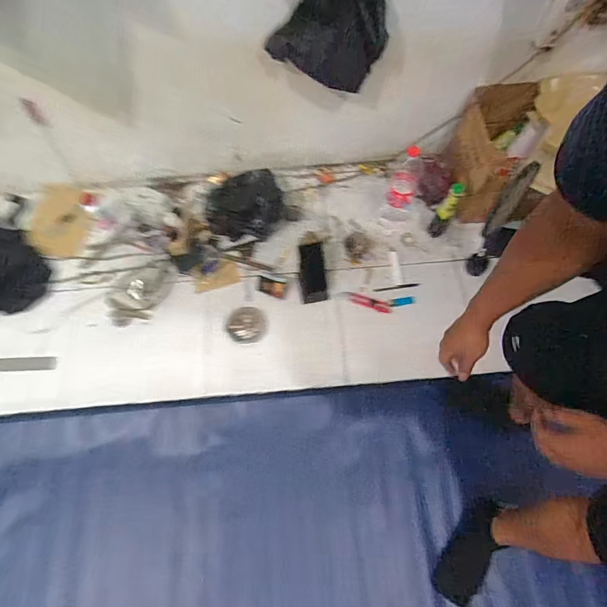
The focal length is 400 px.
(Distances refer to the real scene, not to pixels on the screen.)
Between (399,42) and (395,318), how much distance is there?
78.6cm

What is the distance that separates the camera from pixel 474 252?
4.281 feet

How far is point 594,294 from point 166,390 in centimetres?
103.8

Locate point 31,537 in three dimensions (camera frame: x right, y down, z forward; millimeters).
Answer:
(-693, 597, 1029)

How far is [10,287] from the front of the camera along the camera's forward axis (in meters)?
1.239

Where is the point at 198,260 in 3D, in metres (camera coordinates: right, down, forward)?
(-0.336, -0.137, 1.289)

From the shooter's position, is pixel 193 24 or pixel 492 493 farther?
pixel 492 493

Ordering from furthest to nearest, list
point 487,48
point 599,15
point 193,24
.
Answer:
point 487,48
point 599,15
point 193,24

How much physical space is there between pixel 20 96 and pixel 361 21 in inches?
36.14

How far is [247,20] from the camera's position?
3.152 ft

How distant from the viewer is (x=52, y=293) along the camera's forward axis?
124.3 cm

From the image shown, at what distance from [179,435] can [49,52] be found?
1013 millimetres

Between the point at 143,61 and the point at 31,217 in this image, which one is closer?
the point at 143,61

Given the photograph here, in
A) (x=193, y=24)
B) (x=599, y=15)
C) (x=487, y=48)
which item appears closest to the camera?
(x=193, y=24)

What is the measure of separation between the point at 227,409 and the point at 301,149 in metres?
0.918

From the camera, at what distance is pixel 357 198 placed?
4.696 feet

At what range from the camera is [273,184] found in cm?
139.7

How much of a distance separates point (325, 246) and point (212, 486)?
787 millimetres

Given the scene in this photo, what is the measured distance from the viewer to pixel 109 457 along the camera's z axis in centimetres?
106.4

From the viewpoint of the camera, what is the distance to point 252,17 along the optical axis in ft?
3.161

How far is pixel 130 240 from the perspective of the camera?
132.2 cm

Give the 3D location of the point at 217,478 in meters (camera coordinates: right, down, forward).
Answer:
(-0.228, 0.466, 1.071)

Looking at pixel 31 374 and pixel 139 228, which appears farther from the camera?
pixel 139 228
